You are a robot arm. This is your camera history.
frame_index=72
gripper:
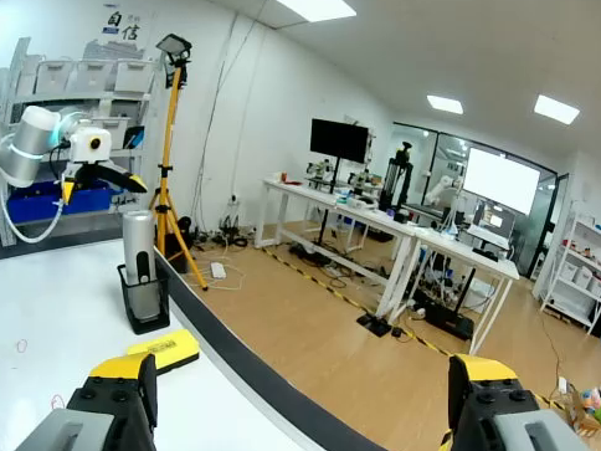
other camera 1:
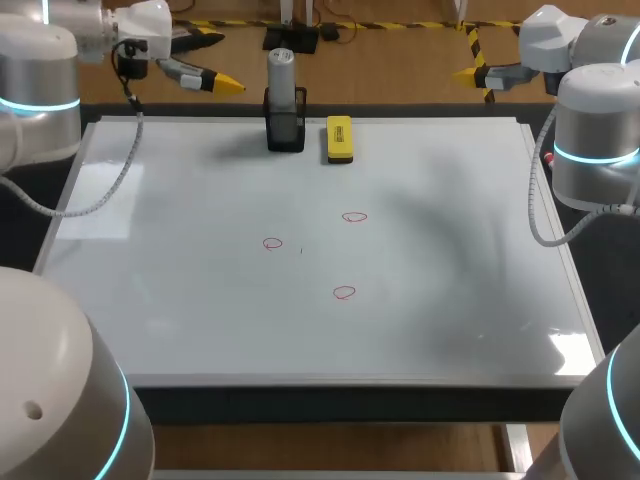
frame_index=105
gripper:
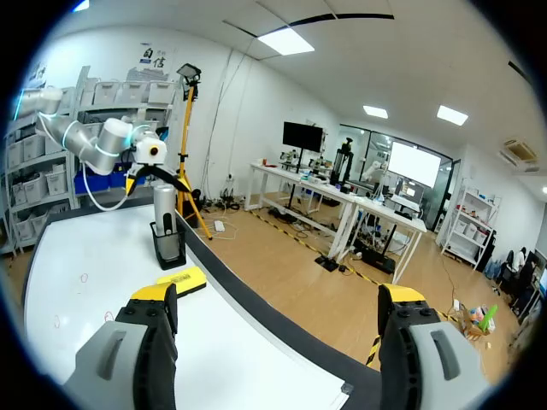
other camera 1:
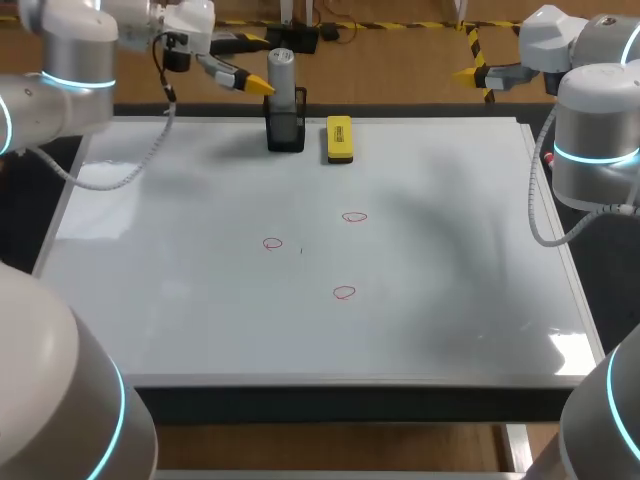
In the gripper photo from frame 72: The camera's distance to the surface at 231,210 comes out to 10.1 ft.
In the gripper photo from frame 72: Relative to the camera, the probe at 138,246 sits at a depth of 1.1 ft.
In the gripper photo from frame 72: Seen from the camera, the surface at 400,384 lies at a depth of 4.1 ft.
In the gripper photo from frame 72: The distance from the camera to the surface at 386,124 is 17.5 ft.
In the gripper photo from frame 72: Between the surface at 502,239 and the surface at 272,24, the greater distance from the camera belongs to the surface at 272,24.
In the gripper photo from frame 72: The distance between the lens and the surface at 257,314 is 5.6 ft.
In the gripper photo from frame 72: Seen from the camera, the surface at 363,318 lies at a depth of 6.1 ft.
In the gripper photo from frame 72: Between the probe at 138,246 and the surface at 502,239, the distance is 7.1 ft.
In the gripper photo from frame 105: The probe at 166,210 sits 1.1 ft from the camera.
